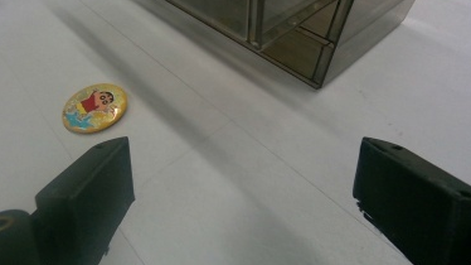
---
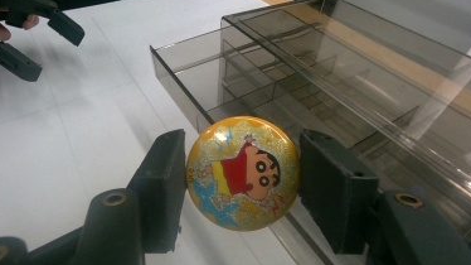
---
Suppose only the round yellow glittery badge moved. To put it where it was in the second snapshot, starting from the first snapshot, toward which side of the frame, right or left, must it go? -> Right.
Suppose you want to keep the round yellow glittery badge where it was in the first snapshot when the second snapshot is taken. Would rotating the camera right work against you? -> No.
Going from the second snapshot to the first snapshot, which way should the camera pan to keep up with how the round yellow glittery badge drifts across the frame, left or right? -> Left.
